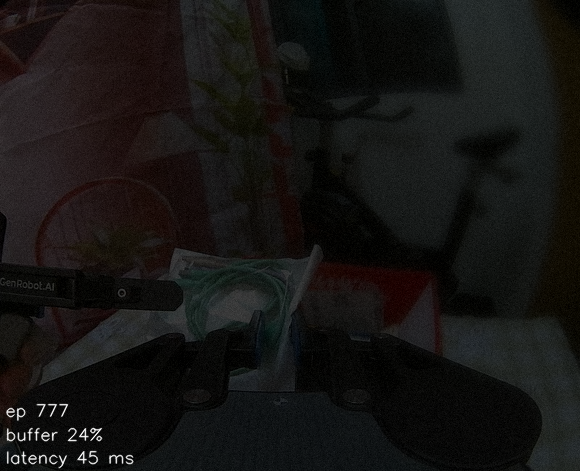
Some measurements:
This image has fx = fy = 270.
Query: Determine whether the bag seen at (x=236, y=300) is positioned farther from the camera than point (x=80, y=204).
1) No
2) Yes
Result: 1) No
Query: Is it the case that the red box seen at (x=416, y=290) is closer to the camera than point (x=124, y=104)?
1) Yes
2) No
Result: 1) Yes
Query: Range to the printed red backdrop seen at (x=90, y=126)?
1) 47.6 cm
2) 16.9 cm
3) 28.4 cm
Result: 1) 47.6 cm
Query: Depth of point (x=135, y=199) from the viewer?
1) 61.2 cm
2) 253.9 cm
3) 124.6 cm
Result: 1) 61.2 cm
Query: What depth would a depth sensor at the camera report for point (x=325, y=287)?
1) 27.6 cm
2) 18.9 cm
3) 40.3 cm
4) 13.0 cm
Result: 3) 40.3 cm
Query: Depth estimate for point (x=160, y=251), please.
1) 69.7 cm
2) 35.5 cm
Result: 1) 69.7 cm
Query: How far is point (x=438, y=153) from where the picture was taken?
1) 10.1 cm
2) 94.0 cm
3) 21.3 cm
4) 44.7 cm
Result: 2) 94.0 cm
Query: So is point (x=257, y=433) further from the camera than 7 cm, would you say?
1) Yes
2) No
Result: 2) No
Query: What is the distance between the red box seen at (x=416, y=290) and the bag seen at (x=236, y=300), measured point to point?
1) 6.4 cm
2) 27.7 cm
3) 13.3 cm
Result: 2) 27.7 cm
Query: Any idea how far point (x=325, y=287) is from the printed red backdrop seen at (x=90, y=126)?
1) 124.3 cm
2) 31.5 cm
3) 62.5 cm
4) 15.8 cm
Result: 3) 62.5 cm
